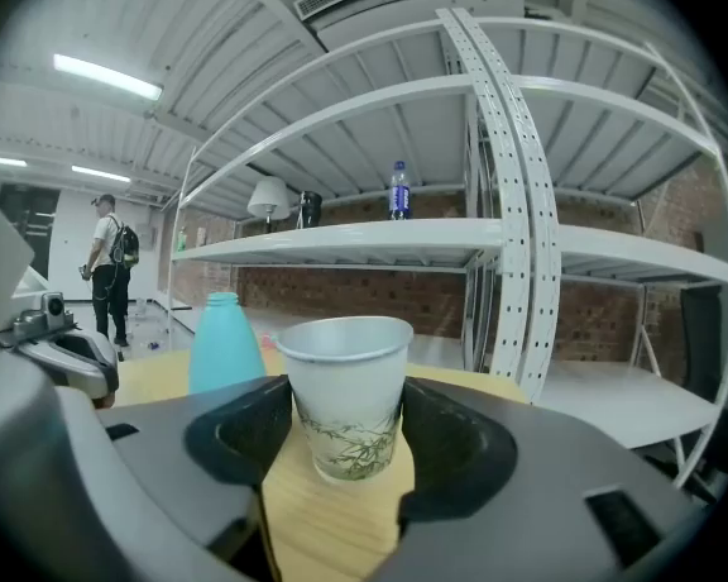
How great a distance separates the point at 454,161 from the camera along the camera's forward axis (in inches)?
26.95

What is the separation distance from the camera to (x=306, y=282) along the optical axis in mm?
1301

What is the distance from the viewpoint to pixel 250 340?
0.490ft

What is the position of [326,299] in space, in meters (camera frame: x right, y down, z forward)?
(-0.243, 0.055, 1.231)

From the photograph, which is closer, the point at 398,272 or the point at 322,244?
the point at 322,244

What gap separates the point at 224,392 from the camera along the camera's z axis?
0.199 ft

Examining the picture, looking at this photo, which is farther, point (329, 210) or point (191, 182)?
point (191, 182)

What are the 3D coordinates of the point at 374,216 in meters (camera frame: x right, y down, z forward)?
(0.068, -0.440, 1.096)

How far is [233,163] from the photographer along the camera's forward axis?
670mm

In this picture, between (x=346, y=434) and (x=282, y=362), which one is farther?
(x=282, y=362)

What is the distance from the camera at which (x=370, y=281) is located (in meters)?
1.104

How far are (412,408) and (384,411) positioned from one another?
0.015m

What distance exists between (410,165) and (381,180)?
0.626 ft

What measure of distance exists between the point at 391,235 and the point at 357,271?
0.759 m

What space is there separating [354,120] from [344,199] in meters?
0.596

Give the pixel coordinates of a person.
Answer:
(108,281)

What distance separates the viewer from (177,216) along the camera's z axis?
3.414 ft

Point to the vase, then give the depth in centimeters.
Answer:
[224,344], 12.9 centimeters

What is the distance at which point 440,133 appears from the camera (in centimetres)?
53.6
